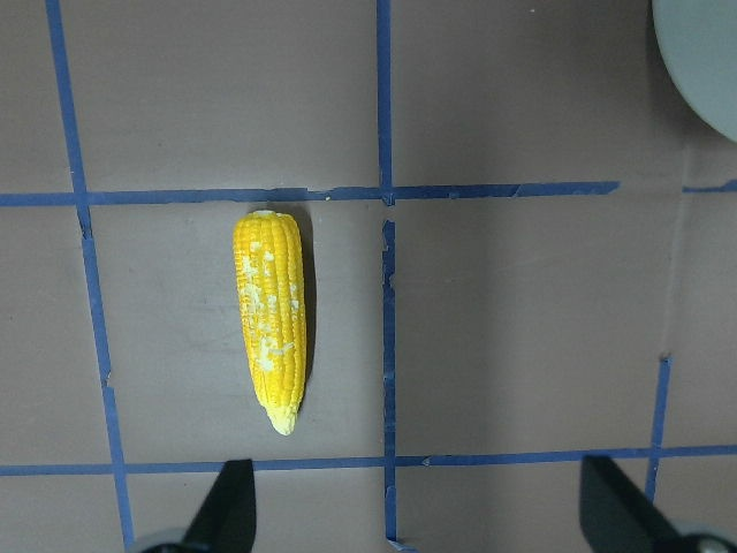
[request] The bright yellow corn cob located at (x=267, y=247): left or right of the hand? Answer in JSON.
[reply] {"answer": "left"}
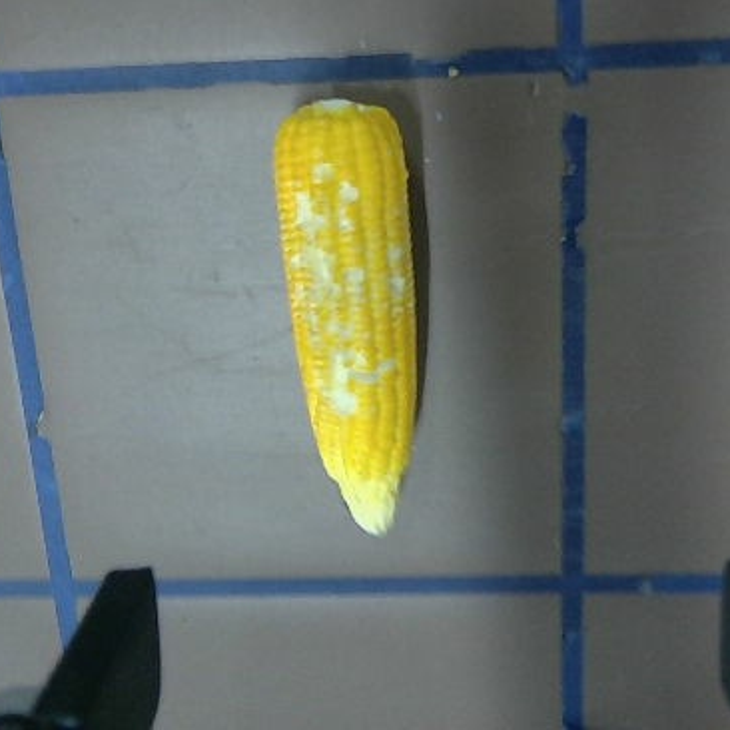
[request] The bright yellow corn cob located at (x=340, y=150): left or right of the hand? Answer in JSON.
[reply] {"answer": "left"}
